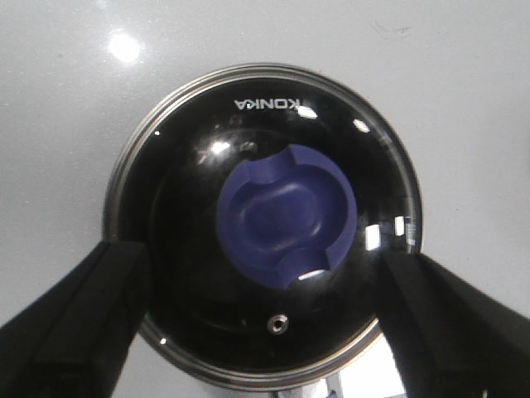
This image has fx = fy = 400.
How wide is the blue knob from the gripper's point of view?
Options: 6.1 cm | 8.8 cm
6.1 cm
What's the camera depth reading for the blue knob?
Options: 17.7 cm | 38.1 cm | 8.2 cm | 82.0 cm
17.7 cm
